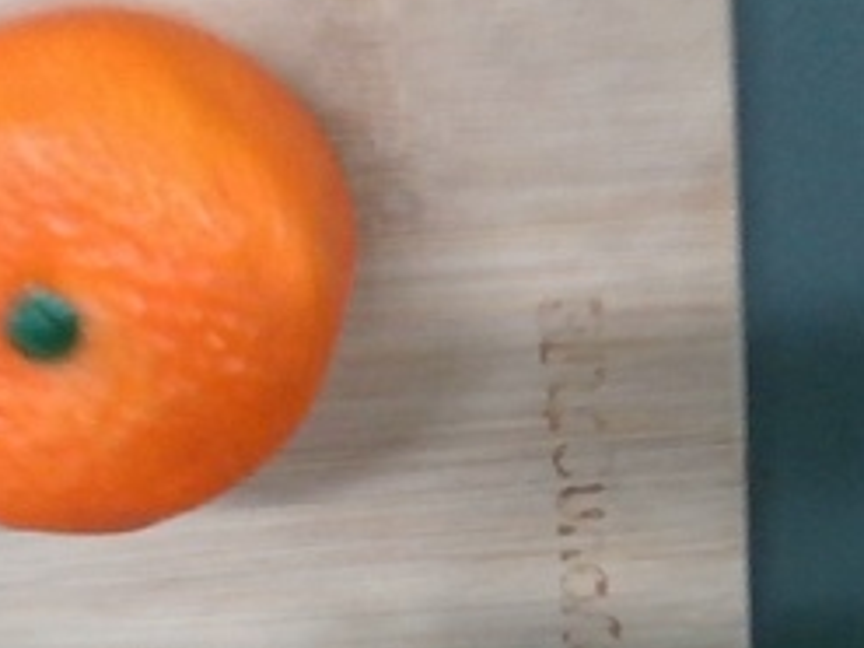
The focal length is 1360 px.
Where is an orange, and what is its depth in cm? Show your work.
Pixel: (89, 267)
Edge pixels: (83, 8), (83, 530)
Apparent size = 530 − 8 = 522 px
Real size ≈ 6.3 cm
Distance from the camera = focal length × real size / apparent size = 1360 × 6.3 / 522 = 16.4 cm
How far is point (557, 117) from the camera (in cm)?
20.4
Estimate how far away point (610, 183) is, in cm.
20.6
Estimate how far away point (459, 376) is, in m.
0.213
